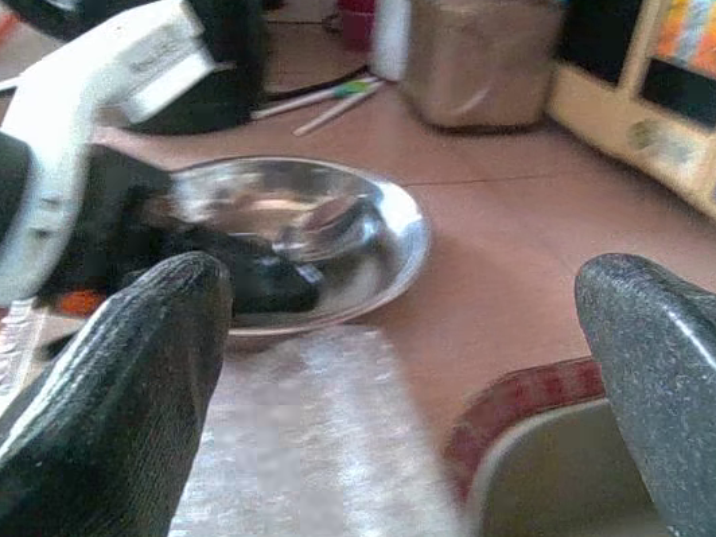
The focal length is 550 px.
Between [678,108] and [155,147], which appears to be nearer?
[678,108]

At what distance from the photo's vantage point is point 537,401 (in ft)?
0.771

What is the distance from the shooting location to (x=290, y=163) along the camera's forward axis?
32.5 cm

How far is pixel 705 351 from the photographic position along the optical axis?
0.206ft

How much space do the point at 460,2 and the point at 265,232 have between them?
24.9cm

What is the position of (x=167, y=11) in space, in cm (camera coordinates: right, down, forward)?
(-6.7, -9.1, 18.7)

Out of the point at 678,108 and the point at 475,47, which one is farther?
the point at 475,47

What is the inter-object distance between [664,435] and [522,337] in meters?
0.195

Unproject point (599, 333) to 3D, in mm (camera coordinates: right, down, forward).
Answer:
(41, 11, 89)

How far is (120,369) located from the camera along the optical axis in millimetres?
64

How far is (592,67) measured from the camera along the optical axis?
1.306 feet

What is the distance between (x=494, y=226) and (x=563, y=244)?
44 millimetres

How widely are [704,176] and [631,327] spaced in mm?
307

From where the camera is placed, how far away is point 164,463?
7.1 cm

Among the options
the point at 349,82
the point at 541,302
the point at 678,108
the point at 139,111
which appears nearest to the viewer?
the point at 139,111

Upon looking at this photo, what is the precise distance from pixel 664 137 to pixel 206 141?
34.0 centimetres

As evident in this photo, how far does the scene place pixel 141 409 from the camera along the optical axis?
0.214ft

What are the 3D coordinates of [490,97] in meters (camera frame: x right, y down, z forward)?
(0.111, -0.143, 0.435)

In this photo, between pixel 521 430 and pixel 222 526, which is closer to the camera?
pixel 222 526

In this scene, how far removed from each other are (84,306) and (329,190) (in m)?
0.157

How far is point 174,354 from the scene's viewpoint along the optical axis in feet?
0.244

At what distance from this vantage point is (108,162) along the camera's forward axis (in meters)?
0.199

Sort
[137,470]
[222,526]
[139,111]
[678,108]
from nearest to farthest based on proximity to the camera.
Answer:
[137,470] → [222,526] → [139,111] → [678,108]
